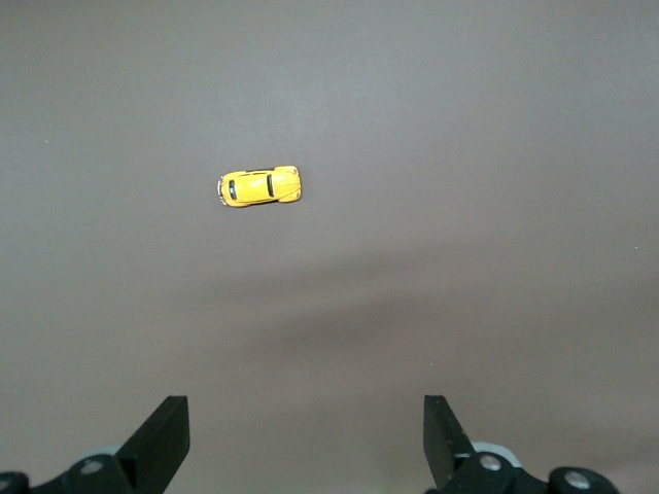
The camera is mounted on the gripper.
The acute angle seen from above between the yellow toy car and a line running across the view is 5°.
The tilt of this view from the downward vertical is 10°.
